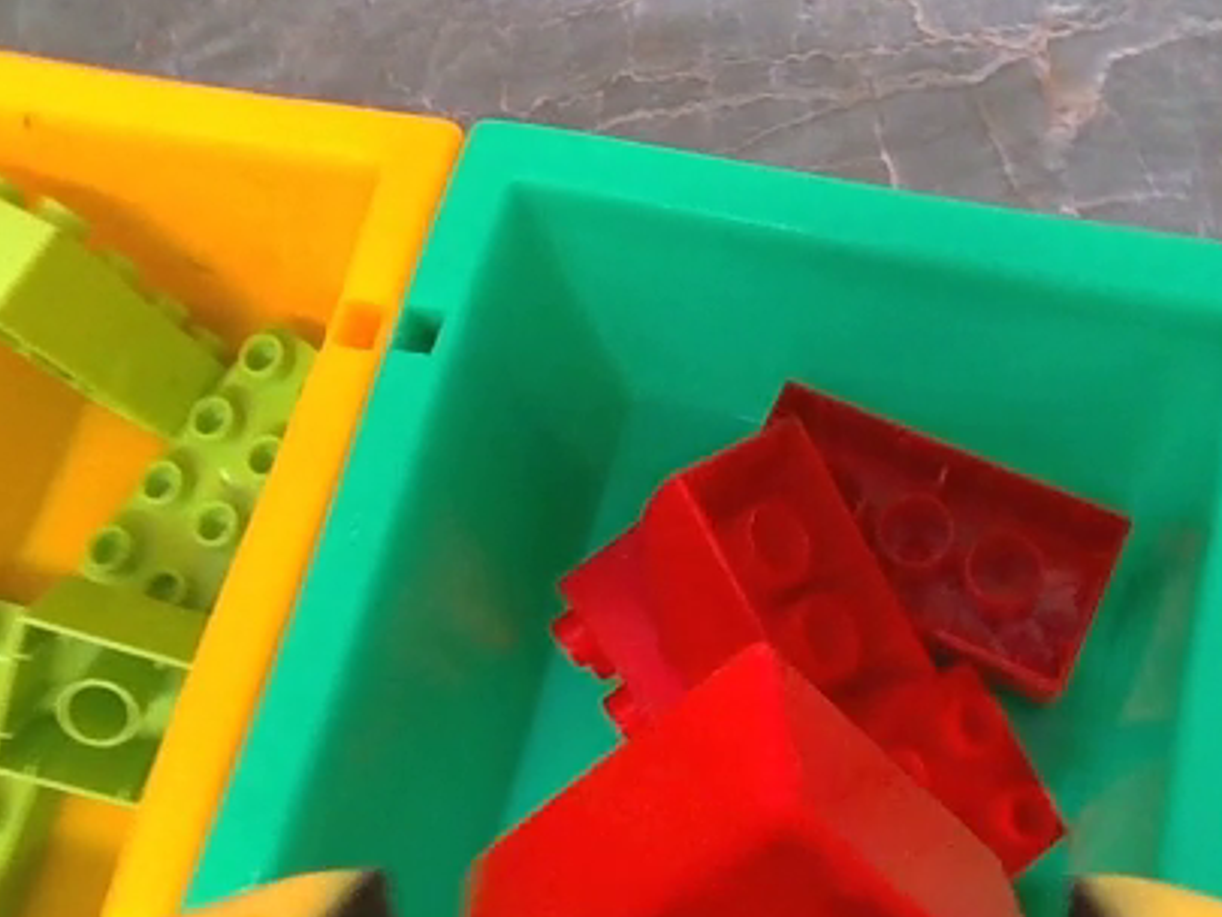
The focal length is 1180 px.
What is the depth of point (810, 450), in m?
0.18
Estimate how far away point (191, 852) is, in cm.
14.6
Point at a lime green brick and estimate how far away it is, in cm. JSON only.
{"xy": [173, 541], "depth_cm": 23.5}
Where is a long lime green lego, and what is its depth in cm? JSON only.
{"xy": [19, 269], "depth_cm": 19.4}
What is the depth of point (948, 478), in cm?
19.8
